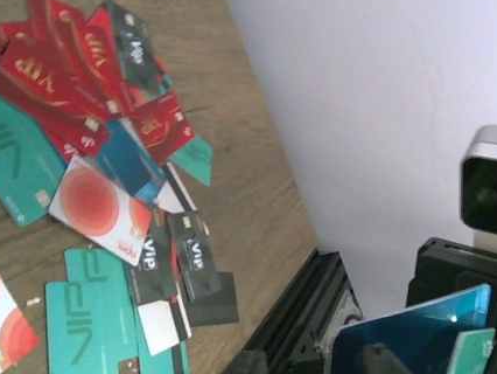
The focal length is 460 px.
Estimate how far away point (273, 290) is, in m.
0.578
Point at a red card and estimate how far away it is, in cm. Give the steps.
Pixel: (160, 123)
Endpoints: (150, 101), (175, 151)
Size in the image = √((175 - 150)² + (151 - 101)²) = 56 px
True size ≈ 5.4 cm
Distance from the camera = focal length × true size / size in the image = 460 × 5.4 / 56 = 44.4 cm
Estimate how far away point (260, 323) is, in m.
0.529
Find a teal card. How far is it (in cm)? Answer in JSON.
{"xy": [5, 142], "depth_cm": 30.0}
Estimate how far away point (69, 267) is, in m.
0.321
